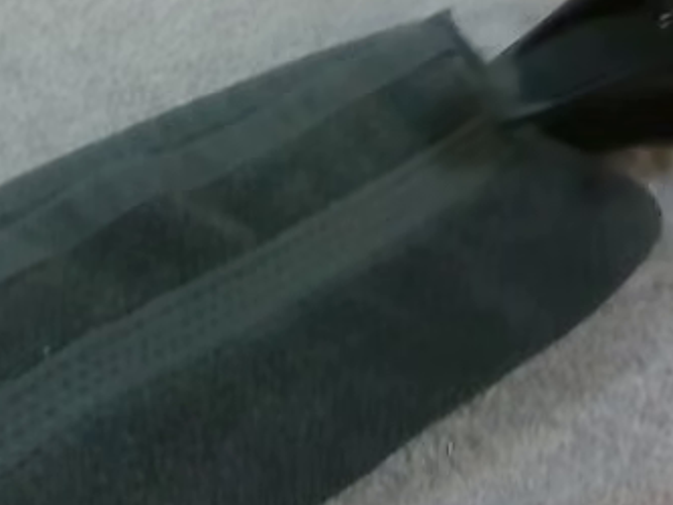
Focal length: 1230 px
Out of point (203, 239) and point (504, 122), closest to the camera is point (203, 239).
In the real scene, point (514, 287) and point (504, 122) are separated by 6.8 centimetres, point to point.
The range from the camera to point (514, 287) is 43.8 centimetres.
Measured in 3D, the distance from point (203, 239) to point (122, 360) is 5.3 centimetres.
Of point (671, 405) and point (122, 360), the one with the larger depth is point (671, 405).
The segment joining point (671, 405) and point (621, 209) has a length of 7.8 centimetres.
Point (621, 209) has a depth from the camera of 47.4 centimetres.
